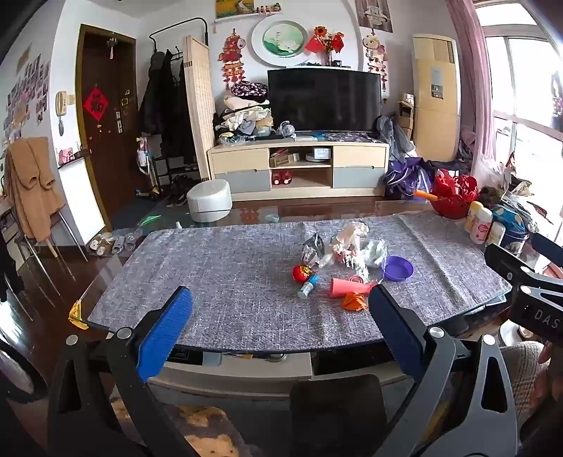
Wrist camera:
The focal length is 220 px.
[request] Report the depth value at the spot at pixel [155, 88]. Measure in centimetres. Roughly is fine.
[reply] 148
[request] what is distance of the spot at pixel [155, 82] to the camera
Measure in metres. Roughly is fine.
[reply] 1.46
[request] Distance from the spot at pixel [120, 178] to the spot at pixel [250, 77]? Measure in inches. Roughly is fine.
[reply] 68
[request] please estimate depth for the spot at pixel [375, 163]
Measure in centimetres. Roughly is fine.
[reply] 160
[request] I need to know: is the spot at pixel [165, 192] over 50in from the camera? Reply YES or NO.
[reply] YES.
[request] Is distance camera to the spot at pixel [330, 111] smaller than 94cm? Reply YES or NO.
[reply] NO.
